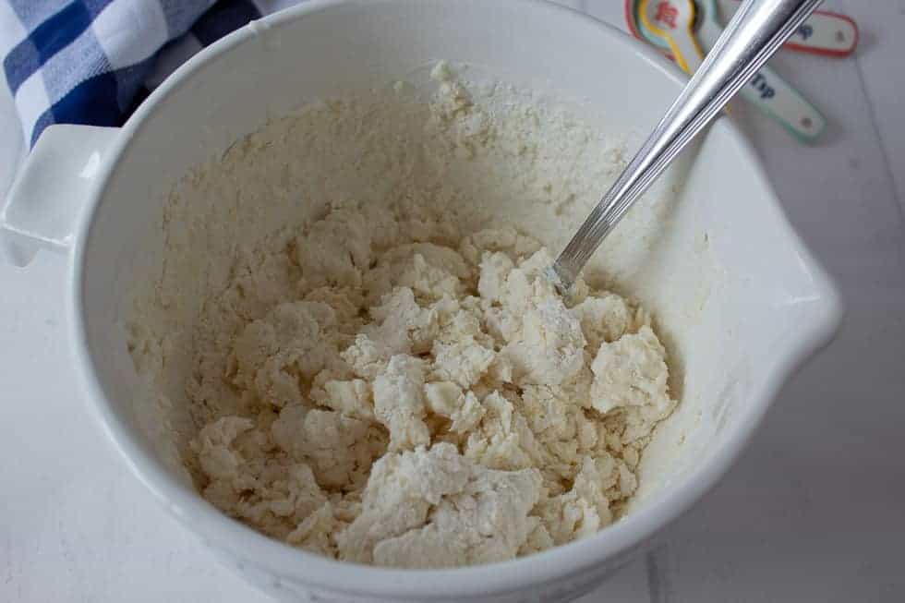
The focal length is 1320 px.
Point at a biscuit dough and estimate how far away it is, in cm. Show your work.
Location: (416, 382)
Edge pixels: (132, 345), (668, 412)
Span in pixels = √((668 − 132)² + (412 − 345)²) = 540 px
Actual span ≈ 16.0 cm
Distance from the camera = focal length × actual span ÷ span in pixels = 1320 × 16.0 ÷ 540 = 39.1 cm
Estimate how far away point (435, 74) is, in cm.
41.9
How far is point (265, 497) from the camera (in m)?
0.368
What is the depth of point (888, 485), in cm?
41.0
